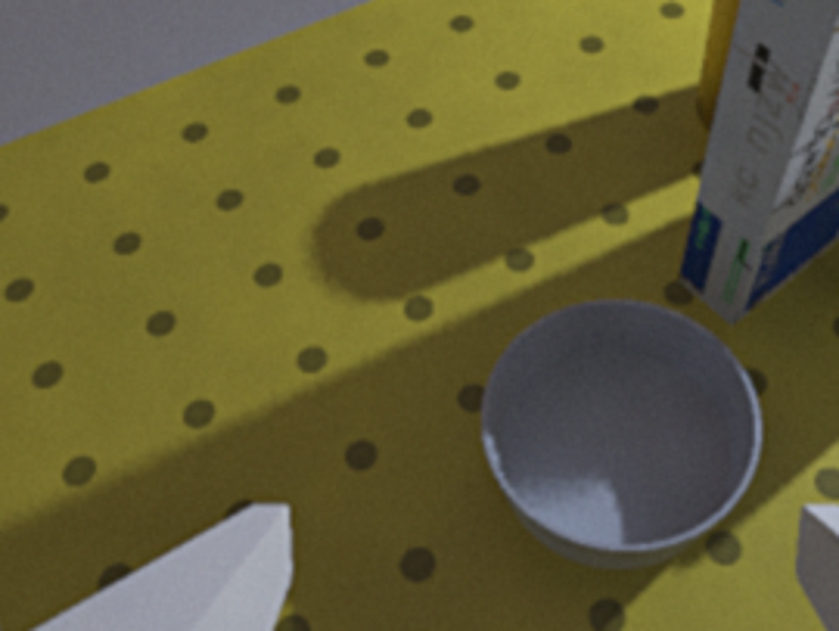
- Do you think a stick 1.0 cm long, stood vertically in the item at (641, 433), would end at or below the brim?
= yep
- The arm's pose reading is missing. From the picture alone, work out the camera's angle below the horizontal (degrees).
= 57
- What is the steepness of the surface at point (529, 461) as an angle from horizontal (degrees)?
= 0
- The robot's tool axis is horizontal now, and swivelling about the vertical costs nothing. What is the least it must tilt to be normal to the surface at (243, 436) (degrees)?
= 90
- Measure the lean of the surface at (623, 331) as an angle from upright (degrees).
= 8
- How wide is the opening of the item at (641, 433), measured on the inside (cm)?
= 6.9
